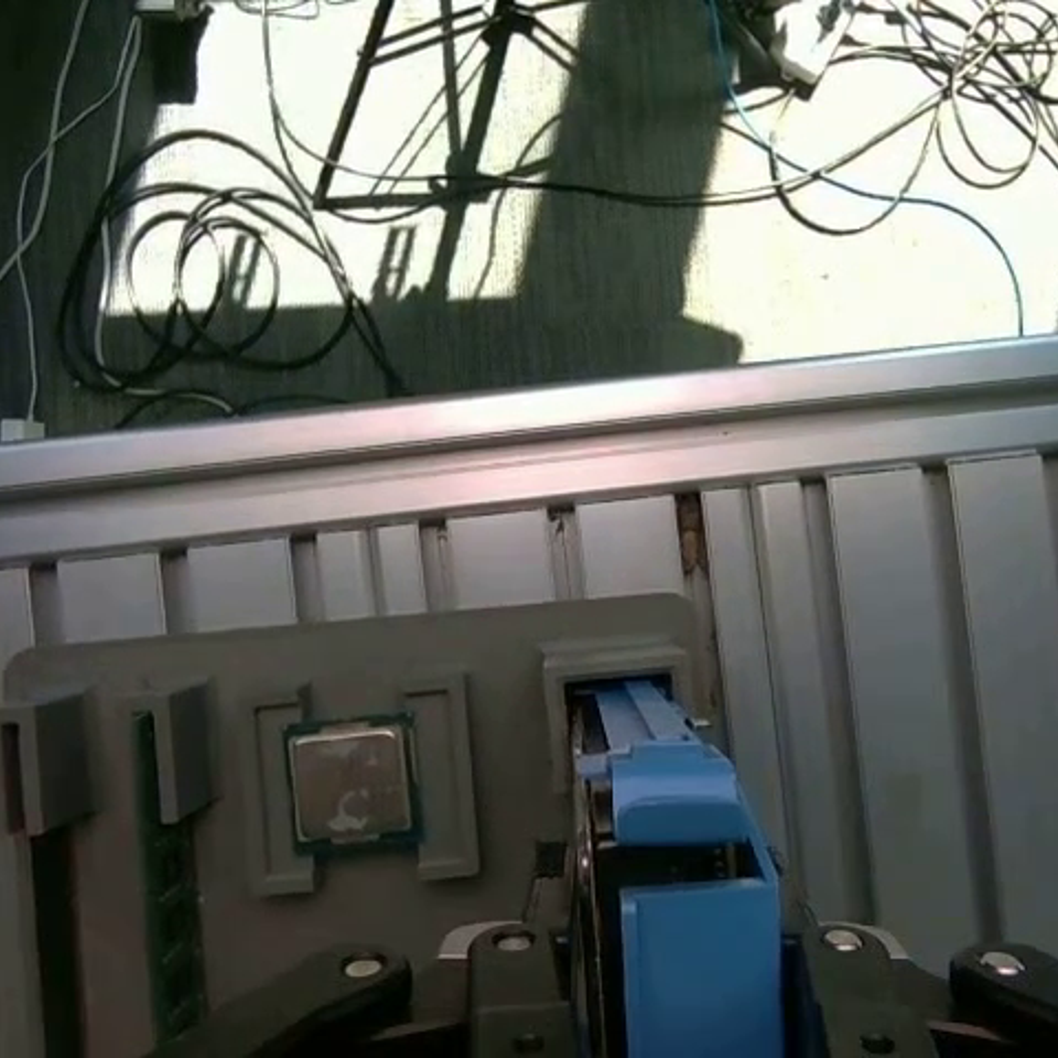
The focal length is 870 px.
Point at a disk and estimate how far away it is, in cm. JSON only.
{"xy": [668, 871], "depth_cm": 11.6}
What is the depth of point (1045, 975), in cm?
10.1
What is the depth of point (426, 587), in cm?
27.0
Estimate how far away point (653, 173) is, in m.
1.138
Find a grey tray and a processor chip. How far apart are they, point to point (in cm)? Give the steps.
Grey tray: at (486, 644), depth ≈ 26.0 cm
Processor chip: at (351, 785), depth ≈ 24.6 cm
Gap in the image plane ≈ 5.3 cm
Depth gap = 26.0 - 24.6 = 1.4 cm
Total distance = √(gap in the image plane² + depth gap²) = √(5.3² + 1.4²) = 5.5 cm
